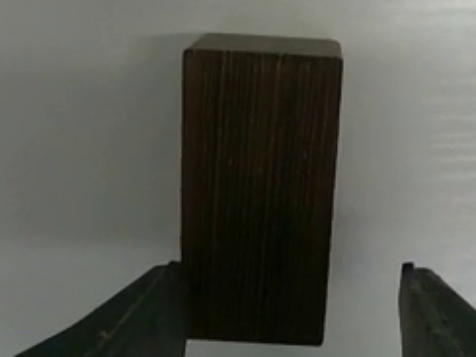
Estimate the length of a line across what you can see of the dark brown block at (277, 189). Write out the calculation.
Actual size ≈ 2.8 cm
Edge pixels: (183, 189), (335, 190)
Apparent size = √((335 - 183)² + (190 - 189)²) = 152 px
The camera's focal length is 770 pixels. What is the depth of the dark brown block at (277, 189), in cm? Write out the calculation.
Depth = focal length × actual size / apparent size = 770 × 2.8 / 152 = 14.2 cm
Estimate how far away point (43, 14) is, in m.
0.166
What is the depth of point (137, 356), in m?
0.112
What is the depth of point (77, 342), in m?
0.102
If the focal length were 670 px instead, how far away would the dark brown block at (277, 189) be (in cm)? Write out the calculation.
Depth = focal length × actual size / apparent size = 670 × 2.8 / 152 = 12.3 cm
